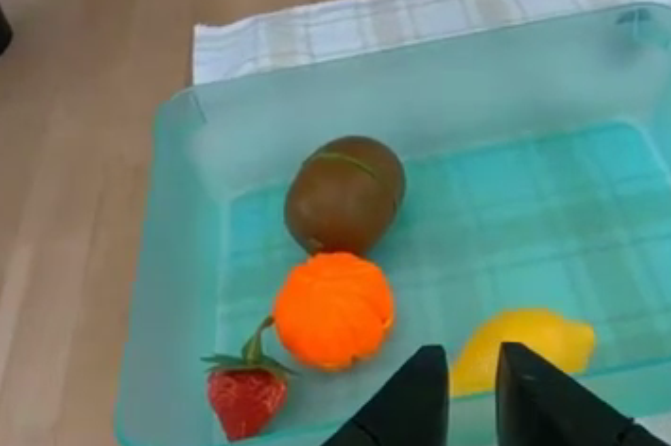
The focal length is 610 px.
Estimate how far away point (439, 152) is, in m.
0.346
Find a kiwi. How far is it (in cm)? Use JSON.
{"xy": [346, 186], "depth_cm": 27.7}
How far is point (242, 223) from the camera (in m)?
0.331
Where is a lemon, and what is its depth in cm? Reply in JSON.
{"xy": [560, 337], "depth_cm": 22.7}
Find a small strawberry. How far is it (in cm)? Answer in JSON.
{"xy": [246, 382], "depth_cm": 24.7}
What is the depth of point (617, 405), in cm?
22.5
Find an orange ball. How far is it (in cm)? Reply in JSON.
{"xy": [333, 307], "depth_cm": 25.2}
